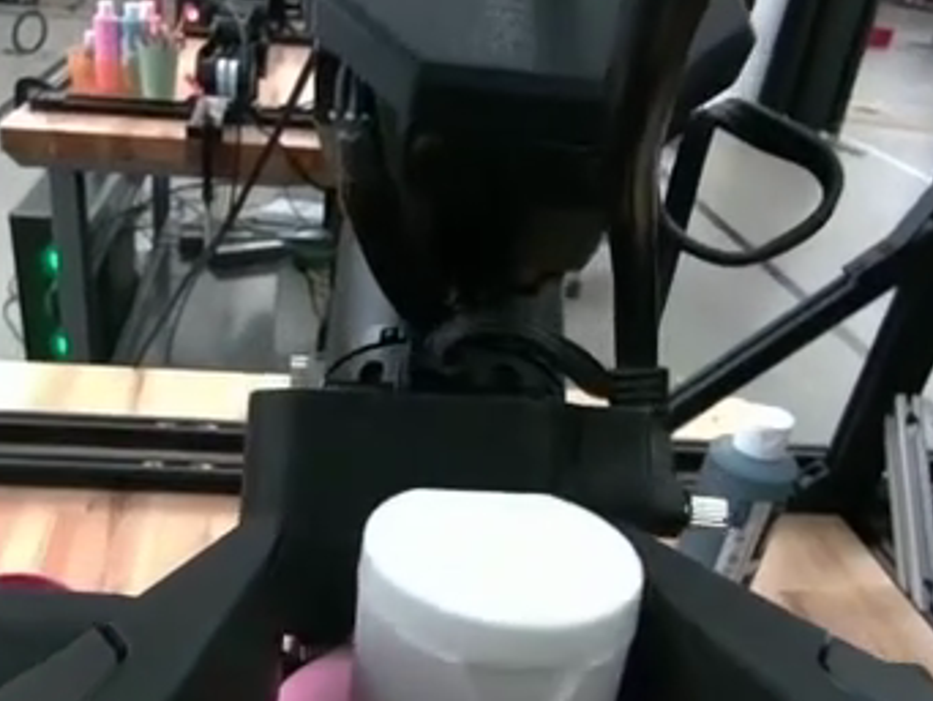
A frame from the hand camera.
* **the white cap at (497,639) camera range:** 3 inches.
